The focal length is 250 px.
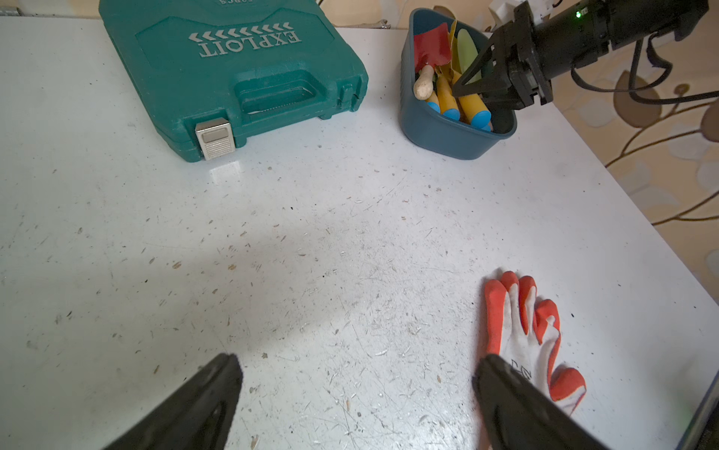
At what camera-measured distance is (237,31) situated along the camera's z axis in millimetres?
287

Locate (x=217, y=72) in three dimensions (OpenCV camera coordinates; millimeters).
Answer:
(-145, -145, 256)

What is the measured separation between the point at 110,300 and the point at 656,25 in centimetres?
52.2

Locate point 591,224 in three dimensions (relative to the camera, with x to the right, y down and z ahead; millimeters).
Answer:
(387, 0, 416)

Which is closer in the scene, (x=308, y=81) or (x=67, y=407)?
(x=67, y=407)

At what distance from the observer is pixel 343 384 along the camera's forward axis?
0.224 m

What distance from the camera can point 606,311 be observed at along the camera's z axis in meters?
0.347

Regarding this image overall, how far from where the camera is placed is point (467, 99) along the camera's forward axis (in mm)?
351

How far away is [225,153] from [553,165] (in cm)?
53.0

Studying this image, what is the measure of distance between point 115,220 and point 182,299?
0.304 ft

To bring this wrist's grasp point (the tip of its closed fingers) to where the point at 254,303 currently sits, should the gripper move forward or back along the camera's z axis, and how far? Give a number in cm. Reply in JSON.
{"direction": "forward", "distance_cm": 13.5}

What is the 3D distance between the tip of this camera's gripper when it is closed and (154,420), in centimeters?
6.1

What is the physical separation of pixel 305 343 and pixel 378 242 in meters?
0.126

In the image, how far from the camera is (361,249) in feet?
0.924

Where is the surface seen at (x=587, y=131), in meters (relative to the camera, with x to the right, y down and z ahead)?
(0.516, -0.195, 0.564)

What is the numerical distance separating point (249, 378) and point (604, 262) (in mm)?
508

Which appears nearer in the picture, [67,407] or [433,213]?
[67,407]

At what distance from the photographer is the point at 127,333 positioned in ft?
0.641

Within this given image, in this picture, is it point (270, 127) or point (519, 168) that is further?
point (519, 168)

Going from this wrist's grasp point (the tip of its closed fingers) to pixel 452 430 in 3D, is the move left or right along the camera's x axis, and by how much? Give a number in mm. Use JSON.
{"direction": "right", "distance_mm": 87}

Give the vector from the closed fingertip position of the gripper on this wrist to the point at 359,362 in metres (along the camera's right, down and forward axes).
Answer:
(0.001, 0.070, 0.139)

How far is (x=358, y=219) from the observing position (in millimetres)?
296

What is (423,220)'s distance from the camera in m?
0.323

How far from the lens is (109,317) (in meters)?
0.196

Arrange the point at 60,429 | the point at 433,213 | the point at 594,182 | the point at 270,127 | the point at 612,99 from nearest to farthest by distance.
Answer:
the point at 60,429 → the point at 270,127 → the point at 433,213 → the point at 594,182 → the point at 612,99

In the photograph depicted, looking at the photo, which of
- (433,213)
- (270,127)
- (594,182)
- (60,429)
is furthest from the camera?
(594,182)

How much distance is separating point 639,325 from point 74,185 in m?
0.688
